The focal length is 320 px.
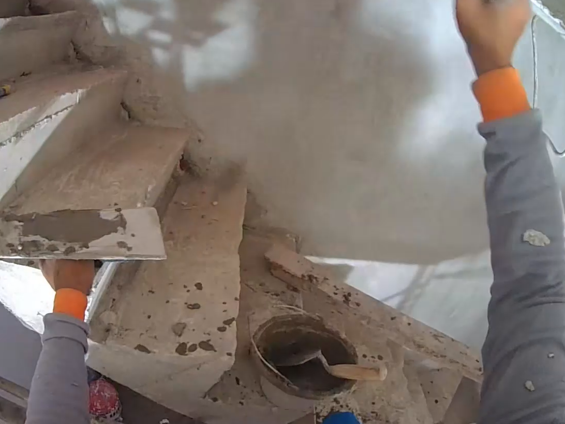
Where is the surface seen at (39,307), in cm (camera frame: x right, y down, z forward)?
(-46.8, 18.8, 46.4)

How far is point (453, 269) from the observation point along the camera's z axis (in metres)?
1.594

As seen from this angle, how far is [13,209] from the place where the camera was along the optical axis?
488mm

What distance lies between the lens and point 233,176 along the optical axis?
4.074 ft

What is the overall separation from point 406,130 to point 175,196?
0.910 metres

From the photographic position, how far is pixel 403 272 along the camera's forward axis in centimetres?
156.0

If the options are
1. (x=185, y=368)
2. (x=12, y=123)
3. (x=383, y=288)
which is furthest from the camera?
(x=383, y=288)

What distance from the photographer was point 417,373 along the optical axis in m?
2.057

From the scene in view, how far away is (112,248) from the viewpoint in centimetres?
41.5

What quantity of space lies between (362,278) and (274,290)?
2.066ft

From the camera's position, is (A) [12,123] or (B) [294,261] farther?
(B) [294,261]

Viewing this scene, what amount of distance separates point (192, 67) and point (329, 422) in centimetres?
108.7

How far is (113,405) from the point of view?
1.944 m

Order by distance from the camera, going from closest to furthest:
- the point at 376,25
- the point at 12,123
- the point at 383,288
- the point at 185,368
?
1. the point at 12,123
2. the point at 185,368
3. the point at 376,25
4. the point at 383,288

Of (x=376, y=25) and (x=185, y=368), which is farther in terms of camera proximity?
(x=376, y=25)

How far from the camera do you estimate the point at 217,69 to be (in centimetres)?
97.7

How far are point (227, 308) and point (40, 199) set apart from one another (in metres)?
0.493

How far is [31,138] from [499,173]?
772 millimetres

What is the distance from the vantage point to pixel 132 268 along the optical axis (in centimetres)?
70.7

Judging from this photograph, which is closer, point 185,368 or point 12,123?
point 12,123

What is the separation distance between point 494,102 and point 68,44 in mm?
1209

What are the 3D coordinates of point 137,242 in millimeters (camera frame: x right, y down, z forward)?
(-216, 45, 441)

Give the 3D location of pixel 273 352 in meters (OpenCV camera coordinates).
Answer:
(-0.016, 0.341, 0.719)
